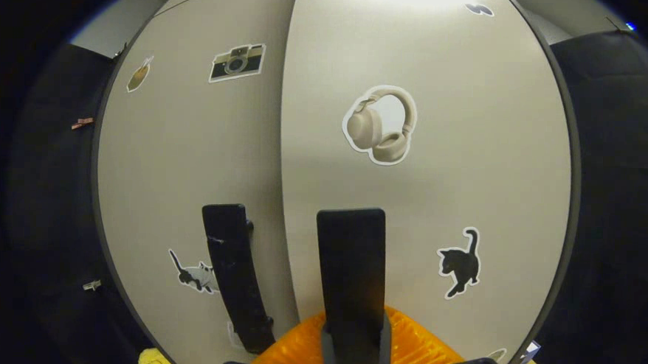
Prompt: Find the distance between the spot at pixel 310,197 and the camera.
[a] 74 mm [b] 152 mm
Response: b

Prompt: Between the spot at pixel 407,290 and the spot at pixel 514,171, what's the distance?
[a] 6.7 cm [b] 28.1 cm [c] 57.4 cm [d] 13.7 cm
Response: d

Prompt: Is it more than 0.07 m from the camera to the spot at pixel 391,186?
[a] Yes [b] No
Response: a

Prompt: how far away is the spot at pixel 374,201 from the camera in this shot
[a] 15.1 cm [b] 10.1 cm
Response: a

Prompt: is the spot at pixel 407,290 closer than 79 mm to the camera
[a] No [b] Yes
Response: a

